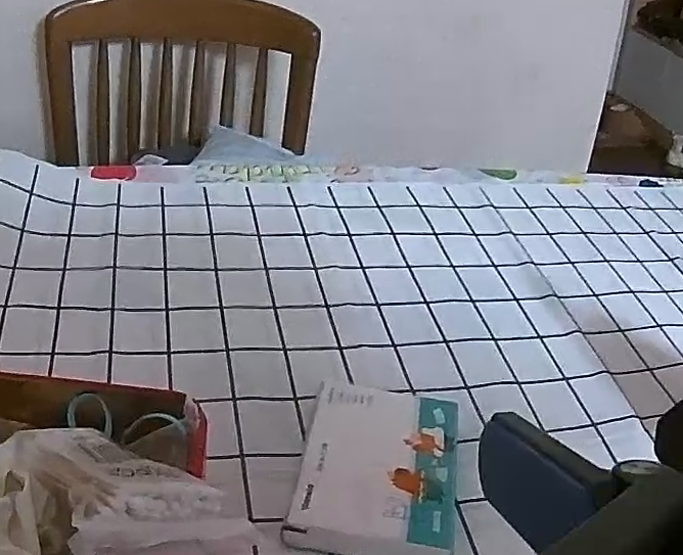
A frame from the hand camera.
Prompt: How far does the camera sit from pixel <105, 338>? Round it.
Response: 0.51 m

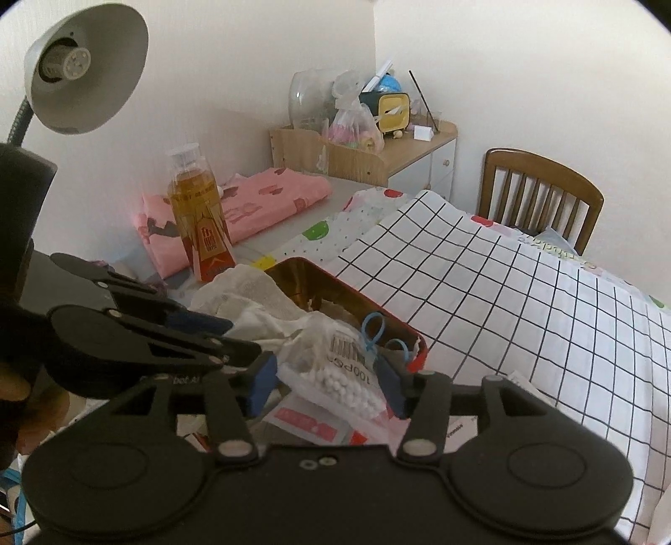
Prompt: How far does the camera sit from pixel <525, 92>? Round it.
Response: 0.77 m

